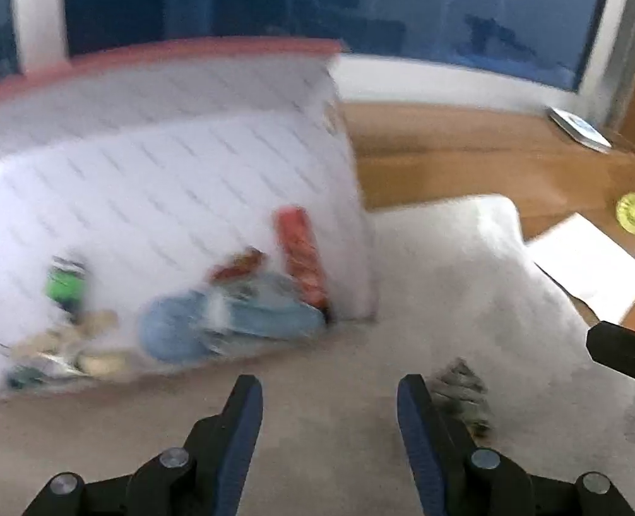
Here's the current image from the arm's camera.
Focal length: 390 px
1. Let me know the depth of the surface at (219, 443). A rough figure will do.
8 cm
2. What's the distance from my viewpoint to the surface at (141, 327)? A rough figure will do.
21 cm
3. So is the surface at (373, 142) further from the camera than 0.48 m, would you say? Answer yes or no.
No
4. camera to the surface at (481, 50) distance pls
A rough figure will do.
37 cm
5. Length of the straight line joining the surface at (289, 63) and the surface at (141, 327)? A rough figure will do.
17 cm
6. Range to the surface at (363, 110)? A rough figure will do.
34 cm
